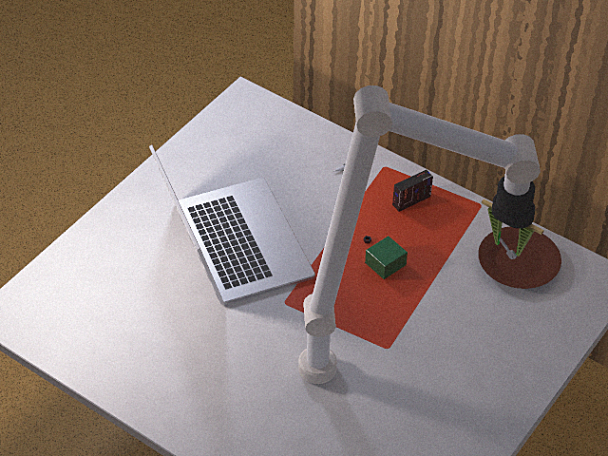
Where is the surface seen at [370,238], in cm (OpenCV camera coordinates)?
(15.0, 2.5, 321.6)

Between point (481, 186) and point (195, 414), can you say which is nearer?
point (195, 414)

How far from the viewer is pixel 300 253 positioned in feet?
10.43

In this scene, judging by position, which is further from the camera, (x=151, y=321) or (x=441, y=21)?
(x=441, y=21)

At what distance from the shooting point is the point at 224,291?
10.175 ft

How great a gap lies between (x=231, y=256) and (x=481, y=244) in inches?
22.24

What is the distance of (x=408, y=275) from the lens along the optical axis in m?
3.16

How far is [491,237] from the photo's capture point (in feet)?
10.55

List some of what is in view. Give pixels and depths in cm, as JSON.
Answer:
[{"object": "box", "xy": [412, 190], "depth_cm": 325.9}, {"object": "plate", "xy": [526, 266], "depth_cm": 317.3}]

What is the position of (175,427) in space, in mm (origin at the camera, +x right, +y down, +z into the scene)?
(-262, 406, 2872)

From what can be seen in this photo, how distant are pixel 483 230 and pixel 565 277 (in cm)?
22.3

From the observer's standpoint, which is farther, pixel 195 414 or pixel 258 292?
pixel 258 292

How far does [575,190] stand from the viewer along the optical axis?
348.8cm

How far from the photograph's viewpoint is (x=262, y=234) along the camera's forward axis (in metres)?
3.22

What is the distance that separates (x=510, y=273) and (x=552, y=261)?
0.328 ft

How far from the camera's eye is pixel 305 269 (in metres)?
3.15

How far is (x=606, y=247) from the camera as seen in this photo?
3.55m

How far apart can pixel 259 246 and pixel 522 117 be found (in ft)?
2.45
